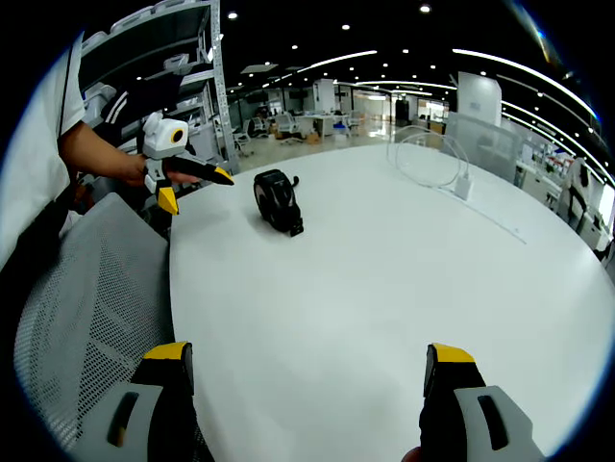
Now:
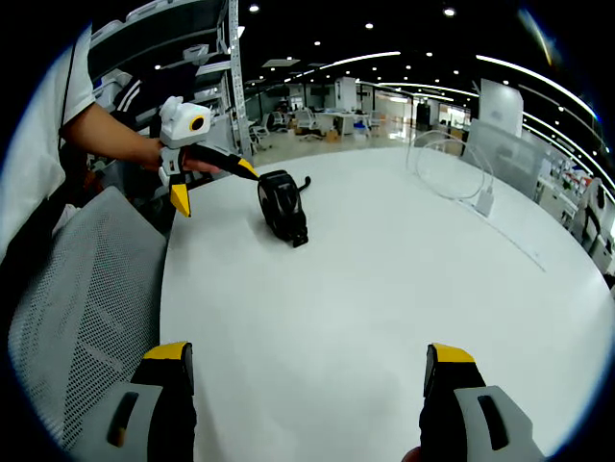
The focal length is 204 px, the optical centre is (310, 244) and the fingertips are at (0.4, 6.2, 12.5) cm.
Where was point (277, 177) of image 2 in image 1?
[272, 175]
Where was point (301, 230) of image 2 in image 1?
[297, 221]
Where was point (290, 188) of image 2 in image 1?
[285, 184]
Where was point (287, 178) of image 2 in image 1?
[282, 176]
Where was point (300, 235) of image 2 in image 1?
[296, 225]
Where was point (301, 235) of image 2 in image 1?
[297, 225]
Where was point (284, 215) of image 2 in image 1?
[281, 207]
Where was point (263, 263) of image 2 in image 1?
[261, 256]
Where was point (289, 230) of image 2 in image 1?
[286, 222]
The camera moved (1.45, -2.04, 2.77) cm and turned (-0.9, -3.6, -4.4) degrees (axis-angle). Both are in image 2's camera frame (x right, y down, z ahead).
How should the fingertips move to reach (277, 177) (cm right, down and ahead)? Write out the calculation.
Match in image 1: (272, 175)
Lens distortion: small
Without the rotation = (272, 175) rotated by (0.9, 3.6, 4.4) degrees = (290, 170)
Disparity in x = 290 − 277 = 13 px
Pixels from centre = 290 − 310 = -20 px
Depth = (focal length × move right − pixels from centre × move ahead) / disparity = (204 × 1.45 − (-20) × 2.77) / 13 = (295.8 − (-55.4)) / 13 = 351.2 / 13 = 27.0 cm
Right of the camera ≈ -4.6 cm
Down from the camera ≈ -9.3 cm
Offset = (right, down, depth) − fingertips = (-4.6, -9.3, 27.0) − (0.4, 6.2, 12.5) = (-5.0, -15.5, 14.5) cm
Between the fingers? no
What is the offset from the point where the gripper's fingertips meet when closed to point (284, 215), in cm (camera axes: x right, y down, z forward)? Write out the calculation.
Match in image 1: (281, 207)
Lens distortion: small
Without the rotation = (281, 207) rotated by (0.9, 3.6, 4.4) degrees = (297, 202)
Disparity in x = 297 − 284 = 13 px
Pixels from centre = 297 − 310 = -13 px
Depth = (focal length × move right − pixels from centre × move ahead) / disparity = (204 × 1.45 − (-13) × 2.77) / 13 = (295.8 − (-36.01)) / 13 = 331.81 / 13 = 25.5 cm
Right of the camera = (x − centre x) × depth / focal length = (284 − 310) × 25.5 / 204 = -3.2 cm
Down from the camera = (y − centre y) × depth / focal length = (215 − 244) × 25.5 / 204 = -3.6 cm
Offset = (right, down, depth) − fingertips = (-3.2, -3.6, 25.5) − (0.4, 6.2, 12.5) = (-3.6, -9.8, 13.0) cm
Between the fingers? no
